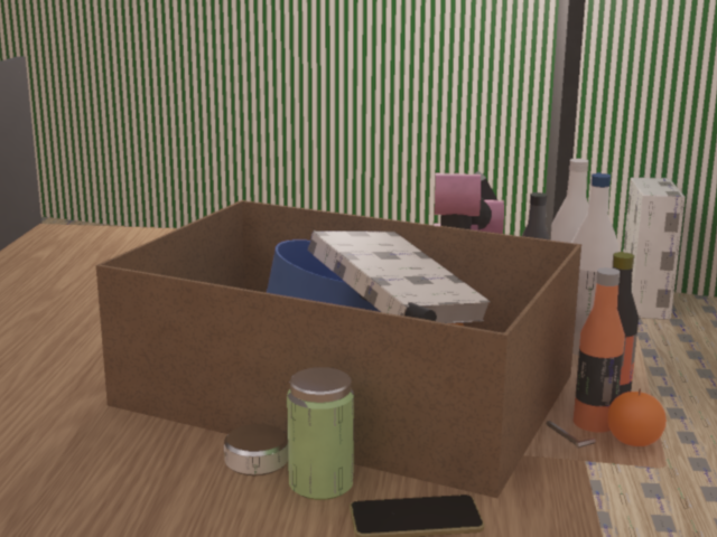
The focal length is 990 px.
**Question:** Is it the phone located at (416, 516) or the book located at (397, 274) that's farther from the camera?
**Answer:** the book

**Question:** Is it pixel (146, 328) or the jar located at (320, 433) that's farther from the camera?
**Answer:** pixel (146, 328)

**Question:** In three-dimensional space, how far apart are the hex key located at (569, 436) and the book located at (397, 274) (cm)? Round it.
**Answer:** 33cm

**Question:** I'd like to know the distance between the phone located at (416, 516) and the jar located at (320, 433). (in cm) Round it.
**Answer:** 15cm

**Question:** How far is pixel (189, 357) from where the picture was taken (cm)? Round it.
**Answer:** 138cm

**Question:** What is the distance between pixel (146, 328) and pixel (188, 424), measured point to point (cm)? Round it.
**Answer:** 15cm

